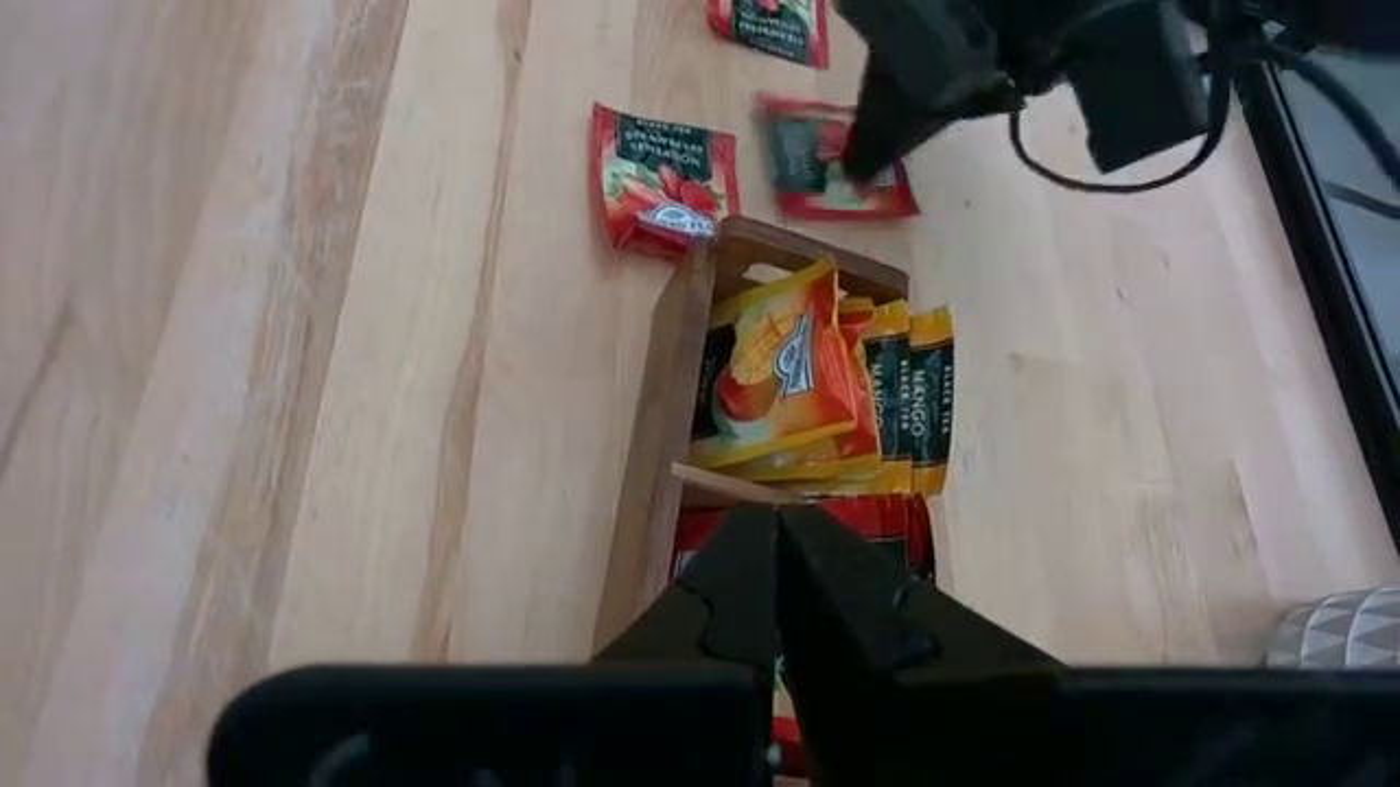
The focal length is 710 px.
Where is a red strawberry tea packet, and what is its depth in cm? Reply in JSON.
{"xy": [663, 162], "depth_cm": 29.6}
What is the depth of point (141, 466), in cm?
19.9
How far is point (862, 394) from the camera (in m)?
0.220
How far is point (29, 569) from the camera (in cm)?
18.3
